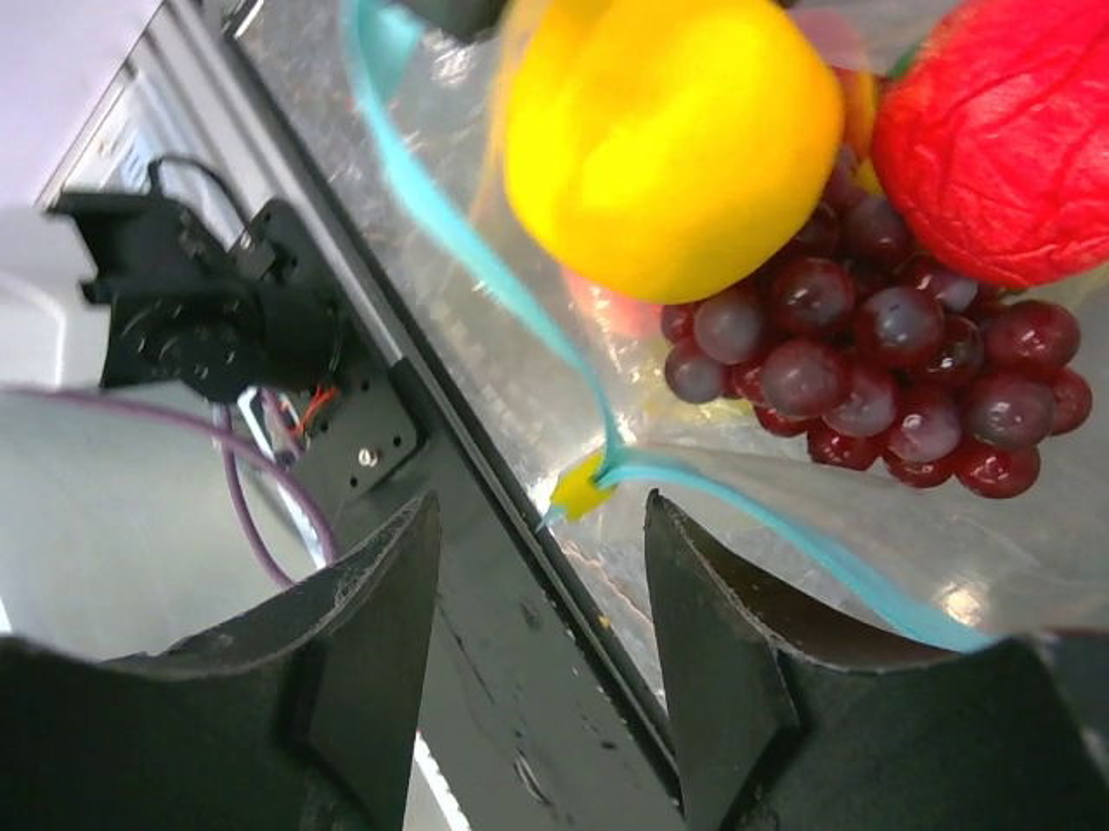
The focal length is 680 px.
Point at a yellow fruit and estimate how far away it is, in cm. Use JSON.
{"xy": [676, 128], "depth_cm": 13.4}
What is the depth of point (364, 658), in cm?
8.5
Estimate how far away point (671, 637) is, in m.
0.114
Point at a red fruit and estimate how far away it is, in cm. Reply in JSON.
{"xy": [992, 471], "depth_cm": 18.1}
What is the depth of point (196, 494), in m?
0.475
